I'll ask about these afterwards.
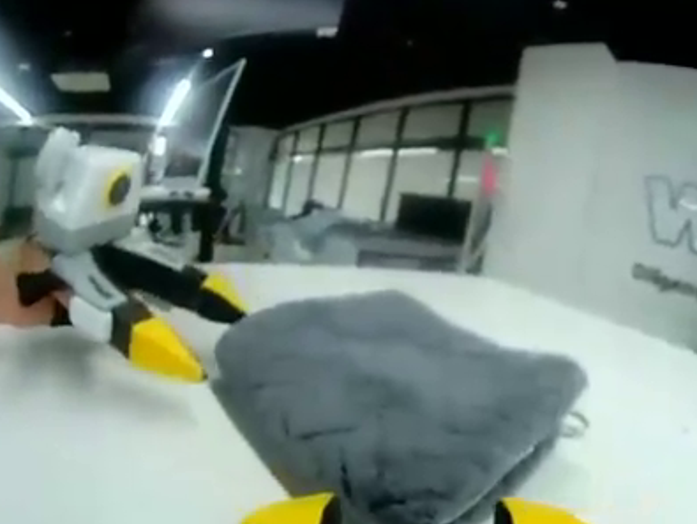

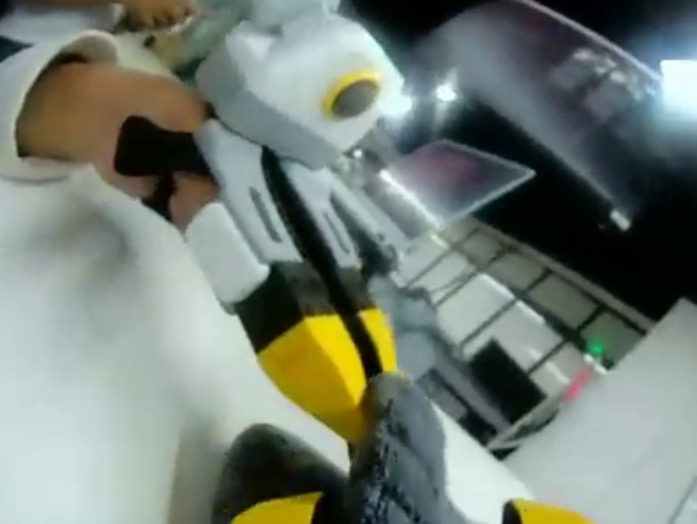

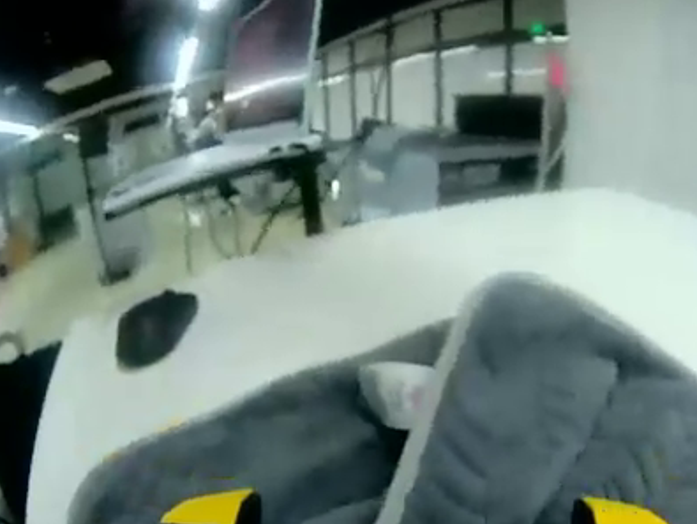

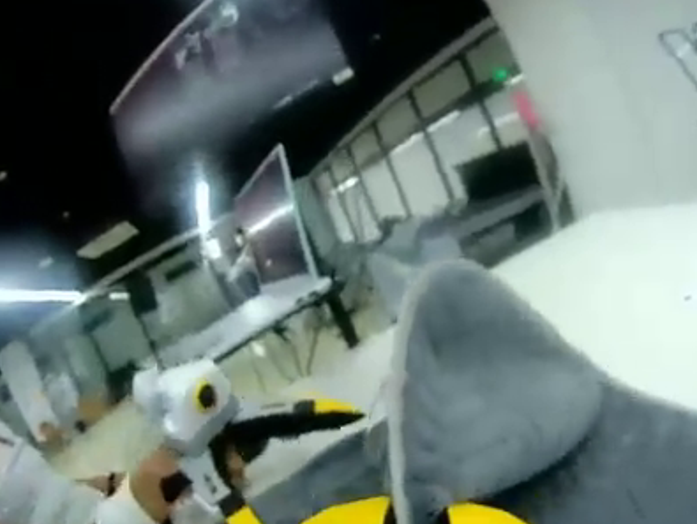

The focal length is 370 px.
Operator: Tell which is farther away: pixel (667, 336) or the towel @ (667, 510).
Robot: pixel (667, 336)
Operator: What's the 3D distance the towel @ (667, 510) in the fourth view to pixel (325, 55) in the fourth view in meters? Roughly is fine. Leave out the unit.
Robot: 0.7
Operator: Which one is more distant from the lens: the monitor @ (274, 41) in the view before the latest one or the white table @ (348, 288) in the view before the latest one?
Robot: monitor
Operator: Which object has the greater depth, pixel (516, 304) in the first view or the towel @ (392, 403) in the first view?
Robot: pixel (516, 304) in the first view
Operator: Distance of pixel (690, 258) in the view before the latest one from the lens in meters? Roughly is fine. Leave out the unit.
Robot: 0.4
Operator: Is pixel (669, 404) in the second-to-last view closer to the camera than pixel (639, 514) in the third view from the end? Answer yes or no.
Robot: yes
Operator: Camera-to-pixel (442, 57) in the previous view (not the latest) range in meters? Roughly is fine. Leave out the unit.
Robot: 3.7
